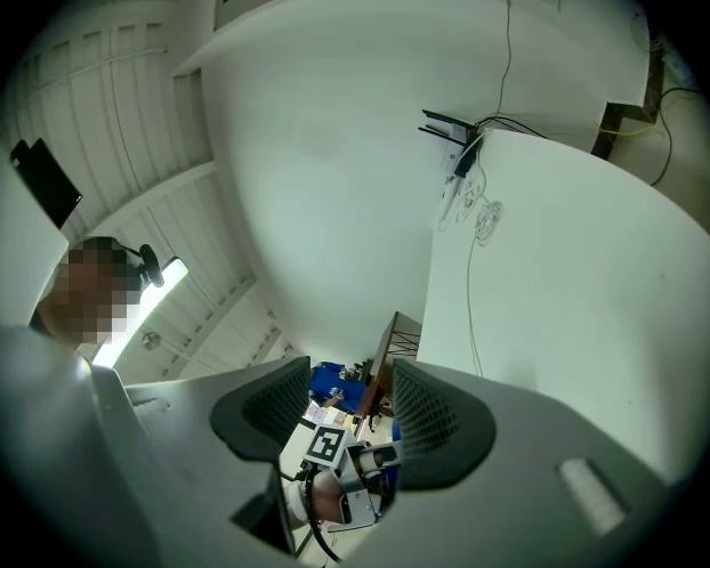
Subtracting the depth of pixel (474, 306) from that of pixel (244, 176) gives 80 centimeters.
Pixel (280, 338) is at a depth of 351 centimeters.
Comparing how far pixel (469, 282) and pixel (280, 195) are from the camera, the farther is pixel (280, 195).
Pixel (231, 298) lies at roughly 202 centimeters from the camera.
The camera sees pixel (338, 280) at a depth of 157 centimeters.
